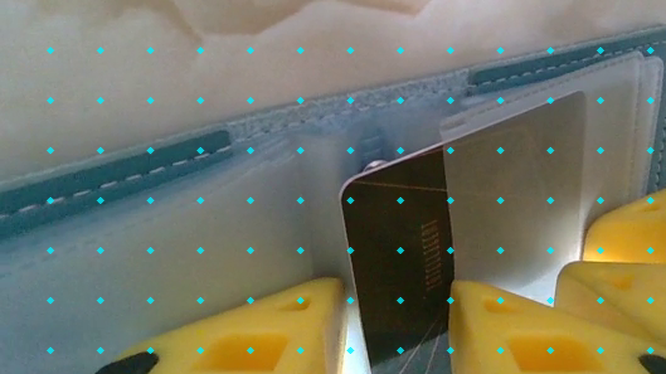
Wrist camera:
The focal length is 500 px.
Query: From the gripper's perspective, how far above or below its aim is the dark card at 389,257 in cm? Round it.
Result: up: 1cm
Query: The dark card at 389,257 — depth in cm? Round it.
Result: 9cm
